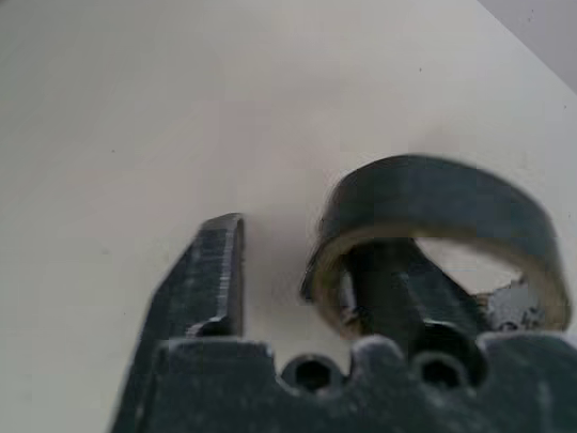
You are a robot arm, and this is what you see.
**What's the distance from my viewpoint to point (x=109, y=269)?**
9.9 centimeters

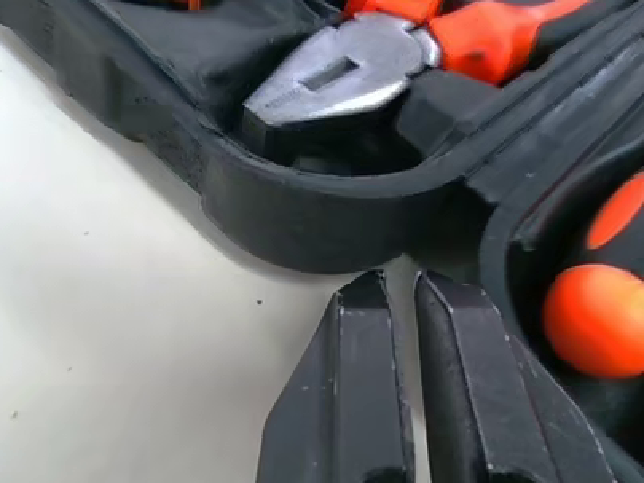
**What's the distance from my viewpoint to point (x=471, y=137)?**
10.6 centimeters

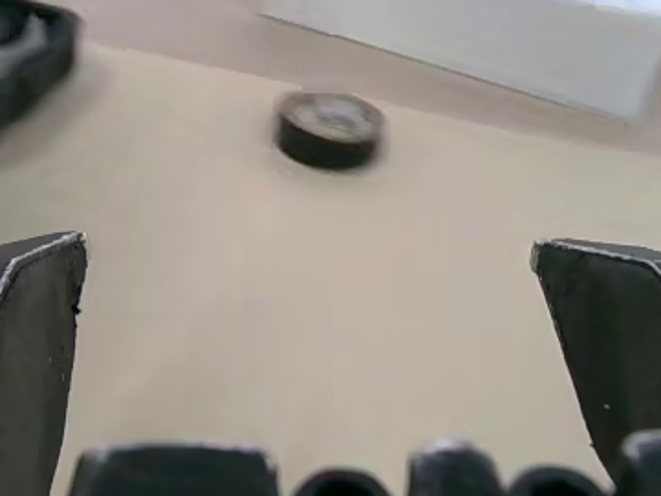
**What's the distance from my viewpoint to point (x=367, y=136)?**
34.0 centimeters

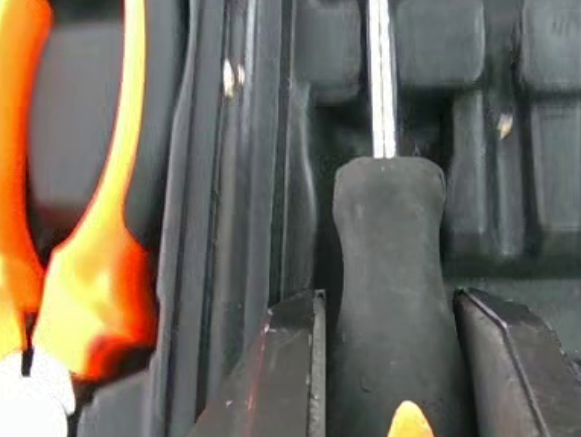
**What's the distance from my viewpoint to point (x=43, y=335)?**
11.0 centimeters

